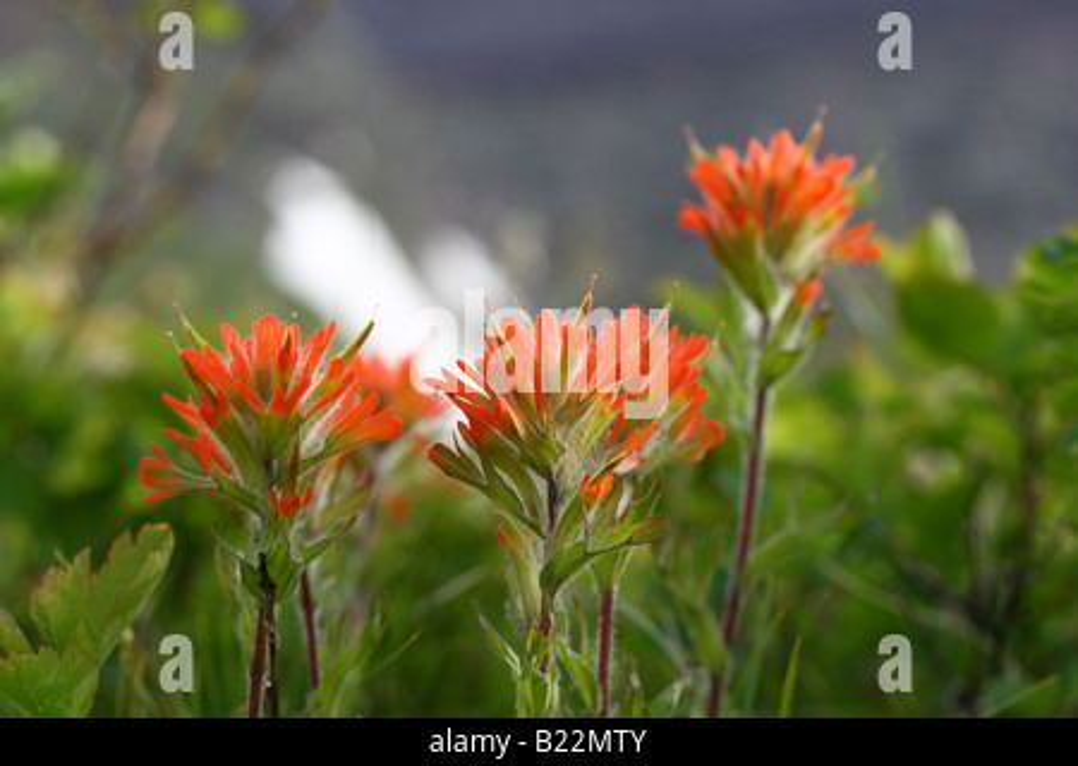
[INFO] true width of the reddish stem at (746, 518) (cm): 0.3
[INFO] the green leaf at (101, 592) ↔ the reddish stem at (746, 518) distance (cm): 14.4
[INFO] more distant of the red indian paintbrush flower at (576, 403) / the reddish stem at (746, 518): reddish stem
